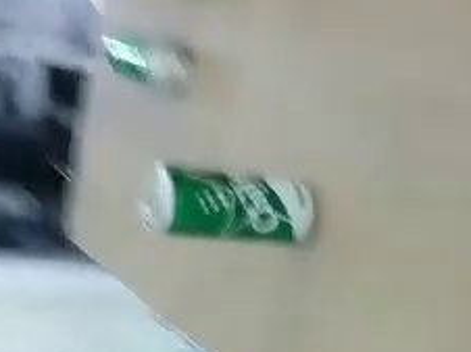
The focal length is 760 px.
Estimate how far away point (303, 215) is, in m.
0.603
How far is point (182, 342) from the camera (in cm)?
100.5
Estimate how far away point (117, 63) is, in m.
0.867
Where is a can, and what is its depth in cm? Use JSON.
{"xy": [186, 203], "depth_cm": 54.2}
